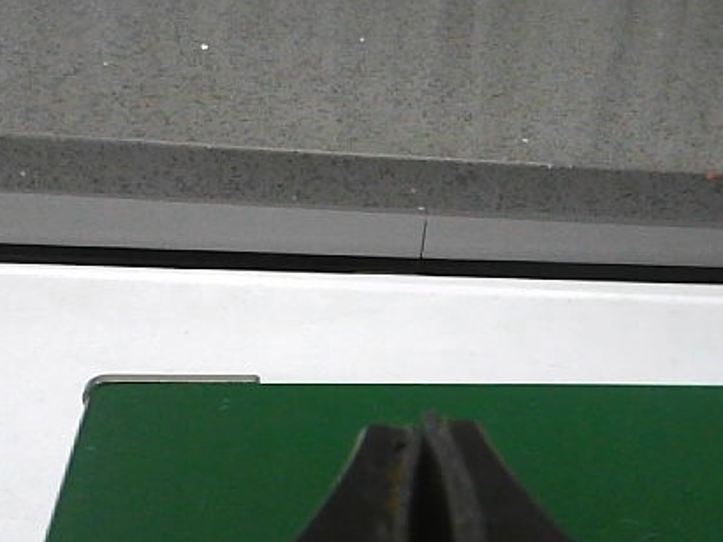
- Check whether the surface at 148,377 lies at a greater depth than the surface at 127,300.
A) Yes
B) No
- B
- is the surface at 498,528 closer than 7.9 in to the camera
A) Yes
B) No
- A
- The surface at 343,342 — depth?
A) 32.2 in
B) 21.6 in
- B
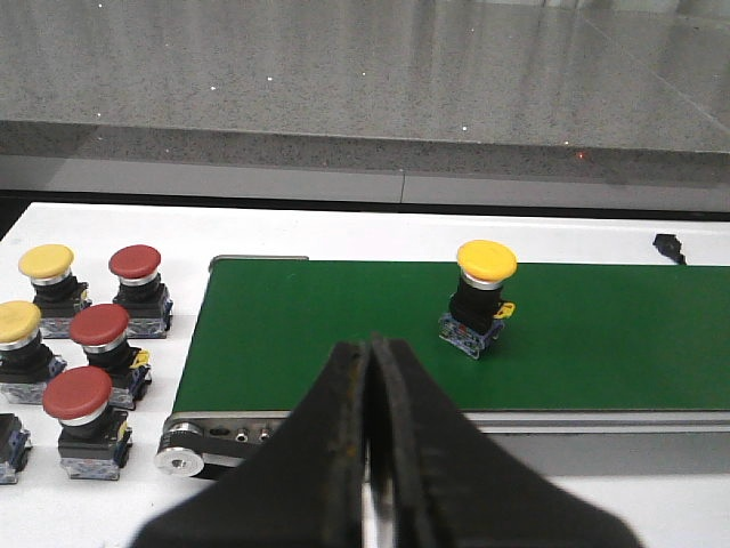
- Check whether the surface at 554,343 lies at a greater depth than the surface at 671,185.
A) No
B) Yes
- A
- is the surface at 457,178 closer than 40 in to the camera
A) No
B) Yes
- B
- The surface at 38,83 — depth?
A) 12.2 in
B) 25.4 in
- B
